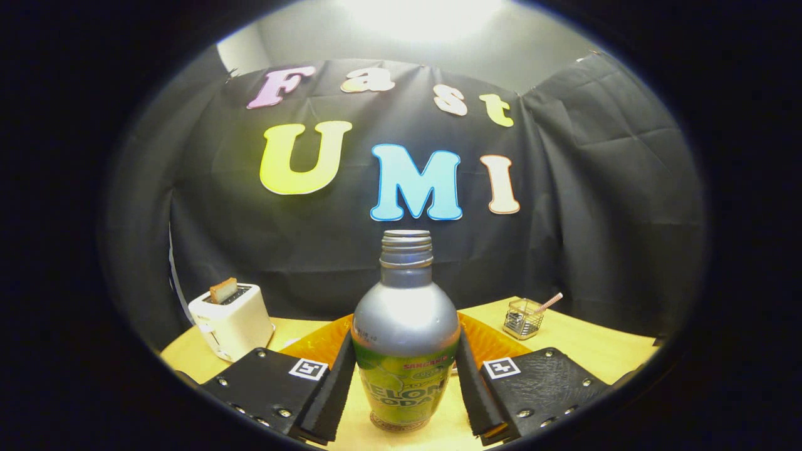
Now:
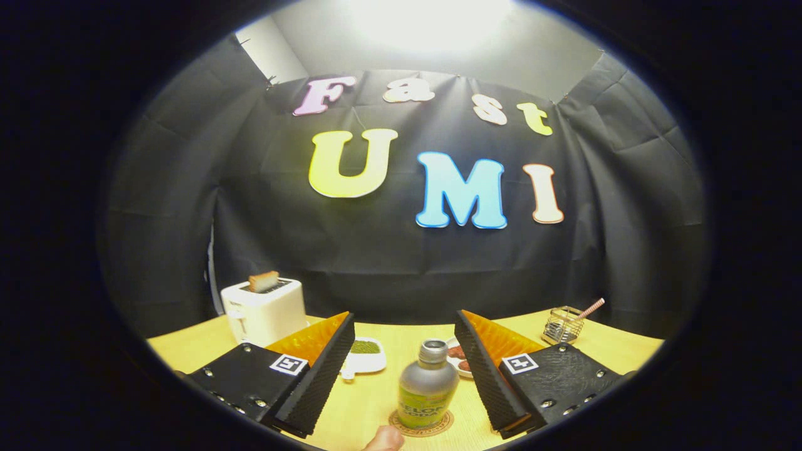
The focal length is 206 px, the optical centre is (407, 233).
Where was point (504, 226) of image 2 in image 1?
[460, 217]
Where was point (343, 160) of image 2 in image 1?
[294, 155]
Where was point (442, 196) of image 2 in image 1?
[396, 189]
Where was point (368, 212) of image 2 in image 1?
[320, 208]
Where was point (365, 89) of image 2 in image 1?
[323, 79]
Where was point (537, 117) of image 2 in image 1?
[499, 108]
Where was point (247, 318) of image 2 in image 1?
[217, 330]
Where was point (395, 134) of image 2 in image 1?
[349, 126]
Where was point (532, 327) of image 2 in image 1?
[493, 319]
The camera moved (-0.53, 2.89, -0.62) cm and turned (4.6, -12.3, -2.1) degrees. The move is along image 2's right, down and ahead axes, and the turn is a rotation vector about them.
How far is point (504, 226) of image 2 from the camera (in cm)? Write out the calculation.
Match in image 1: (460, 217)
Lens distortion: too large to triangulate
Depth ≈ 63.4 cm
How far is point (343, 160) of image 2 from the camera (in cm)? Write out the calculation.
Match in image 1: (294, 155)
Lens distortion: too large to triangulate
Depth ≈ 60.8 cm
